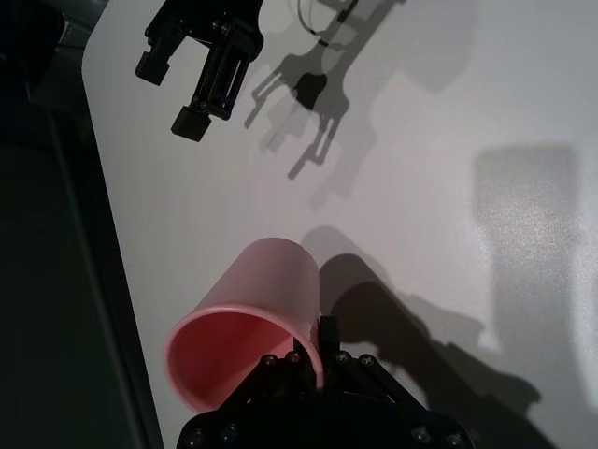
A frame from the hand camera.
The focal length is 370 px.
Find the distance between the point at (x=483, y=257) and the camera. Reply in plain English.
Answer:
That's 8.6 inches.
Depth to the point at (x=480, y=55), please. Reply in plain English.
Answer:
Approximately 9.1 inches.
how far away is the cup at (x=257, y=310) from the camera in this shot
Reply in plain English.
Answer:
Somewhere near 5.4 inches.
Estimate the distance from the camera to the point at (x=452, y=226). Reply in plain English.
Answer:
Its depth is about 9.1 inches.
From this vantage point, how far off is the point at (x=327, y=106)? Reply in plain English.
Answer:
It's about 11.9 inches away.
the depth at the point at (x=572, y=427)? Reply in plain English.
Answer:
I'd estimate 7.3 inches.
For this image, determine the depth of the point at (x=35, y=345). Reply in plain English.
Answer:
I'd say 31.3 inches.
